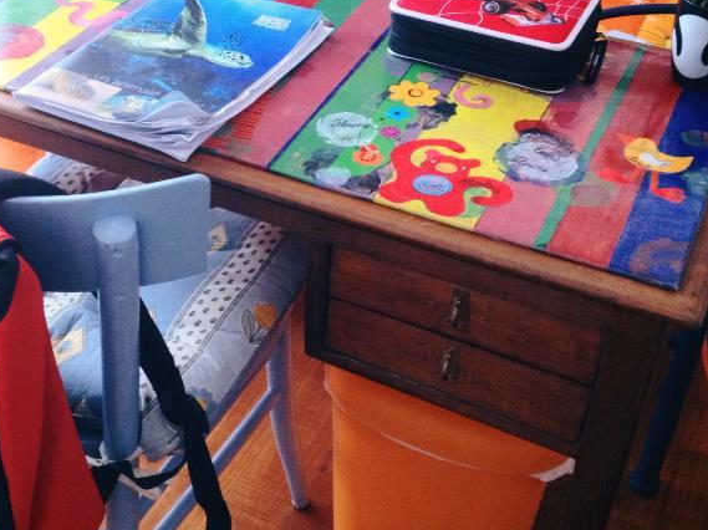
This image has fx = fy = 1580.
Q1. Could you tell me how far apart the open magazine located at 177,66 and pixel 301,57 really are (feet)?
A1. The direct distance between the open magazine located at 177,66 and pixel 301,57 works out to 0.5 feet.

Q2. Camera distance of the orange trash bin (feet)?
A2. From where the picture was taken, the orange trash bin is about 6.1 feet away.

Q3. How much distance separates the camera from pixel 46,253 (feet)?
A3. Measured from the camera, pixel 46,253 is 4.8 feet away.

Q4. Looking at this photo, what's the depth of the chair cushion located at 181,314 (feet)?
A4. The range from the camera to the chair cushion located at 181,314 is 5.8 feet.

Q5. I'd like the distance from the camera to pixel 207,44. [feet]
A5. The range from the camera to pixel 207,44 is 5.8 feet.

Q6. Work out how far the open magazine is from the camera's viewpoint. [feet]
A6. Along the camera's viewing axis, the open magazine is 5.7 feet out.

